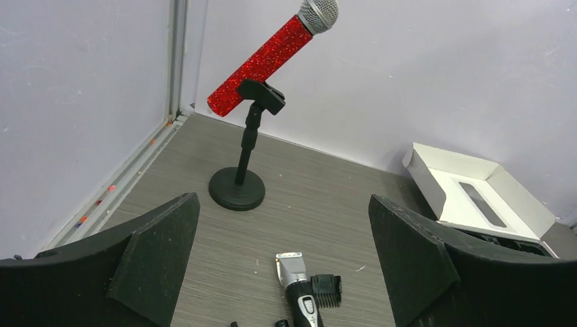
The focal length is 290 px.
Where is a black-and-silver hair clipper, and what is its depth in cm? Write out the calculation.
Location: (291, 269)
Edges: (286, 294), (312, 286)
Span in pixels = sqrt((312 - 286)**2 + (294 - 286)**2) = 27 px
Actual span ~ 3.8 cm
Distance from the camera = focal length * actual span / span in pixels = 290 * 3.8 / 27 = 40.8 cm
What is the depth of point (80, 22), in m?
0.375
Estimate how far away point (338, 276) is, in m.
0.466
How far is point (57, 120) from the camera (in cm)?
38.6
